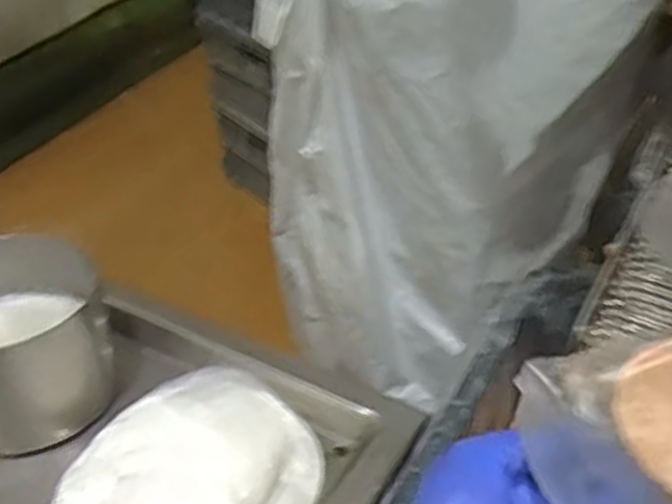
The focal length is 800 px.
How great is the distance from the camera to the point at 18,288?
65.9 cm

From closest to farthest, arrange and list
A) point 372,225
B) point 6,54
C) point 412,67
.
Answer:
point 412,67 < point 372,225 < point 6,54

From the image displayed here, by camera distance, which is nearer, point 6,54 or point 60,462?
point 60,462

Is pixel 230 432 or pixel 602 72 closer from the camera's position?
pixel 230 432

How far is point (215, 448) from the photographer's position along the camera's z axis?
562 millimetres

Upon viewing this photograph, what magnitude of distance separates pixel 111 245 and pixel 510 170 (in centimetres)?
134.6

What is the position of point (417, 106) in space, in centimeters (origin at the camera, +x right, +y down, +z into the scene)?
(6.9, -12.5, 69.5)

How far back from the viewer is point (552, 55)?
25.48 inches

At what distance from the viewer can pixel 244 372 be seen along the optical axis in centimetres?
65.7

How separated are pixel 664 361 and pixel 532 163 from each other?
0.359 meters

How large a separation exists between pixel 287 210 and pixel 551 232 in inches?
11.67

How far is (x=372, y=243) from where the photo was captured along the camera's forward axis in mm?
819

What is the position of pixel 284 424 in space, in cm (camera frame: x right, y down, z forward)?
(-3.9, 12.8, 58.7)

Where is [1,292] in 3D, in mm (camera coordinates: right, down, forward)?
(-280, 34, 649)

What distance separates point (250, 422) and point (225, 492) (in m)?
0.056

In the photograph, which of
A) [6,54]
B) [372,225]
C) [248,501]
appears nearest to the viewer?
[248,501]

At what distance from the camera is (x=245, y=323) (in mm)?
2040

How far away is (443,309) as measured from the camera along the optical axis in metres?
0.808

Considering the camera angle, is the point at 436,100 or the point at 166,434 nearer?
the point at 166,434

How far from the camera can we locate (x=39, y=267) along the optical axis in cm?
66.4

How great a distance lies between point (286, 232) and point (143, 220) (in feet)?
3.633

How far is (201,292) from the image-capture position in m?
1.999

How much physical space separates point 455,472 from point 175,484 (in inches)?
10.09
